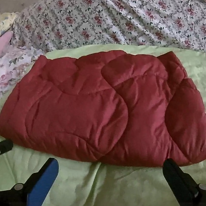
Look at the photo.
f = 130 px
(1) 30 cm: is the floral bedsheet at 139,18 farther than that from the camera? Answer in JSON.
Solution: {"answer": true}
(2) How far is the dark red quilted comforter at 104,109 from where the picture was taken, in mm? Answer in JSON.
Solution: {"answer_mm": 206}
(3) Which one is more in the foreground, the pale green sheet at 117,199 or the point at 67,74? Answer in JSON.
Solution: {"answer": "pale green sheet at 117,199"}
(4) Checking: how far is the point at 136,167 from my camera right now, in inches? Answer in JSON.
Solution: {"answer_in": 7.8}
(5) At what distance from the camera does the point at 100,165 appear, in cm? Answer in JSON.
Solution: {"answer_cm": 22.8}
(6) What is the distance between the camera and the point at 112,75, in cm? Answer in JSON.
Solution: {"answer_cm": 26.2}
